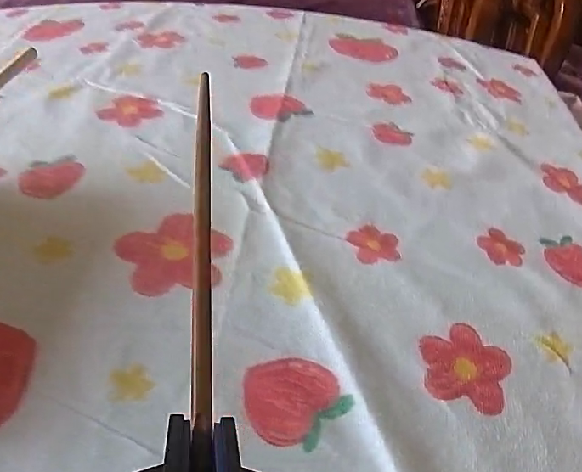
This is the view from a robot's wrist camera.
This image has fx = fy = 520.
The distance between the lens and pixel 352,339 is 27cm.
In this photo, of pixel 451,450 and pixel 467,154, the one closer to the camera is pixel 451,450.
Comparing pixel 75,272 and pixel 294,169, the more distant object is pixel 294,169.
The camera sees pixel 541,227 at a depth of 37cm.
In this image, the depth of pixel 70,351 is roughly 25cm.
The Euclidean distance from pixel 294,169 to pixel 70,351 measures 21cm.
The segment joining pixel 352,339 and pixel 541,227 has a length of 20cm.
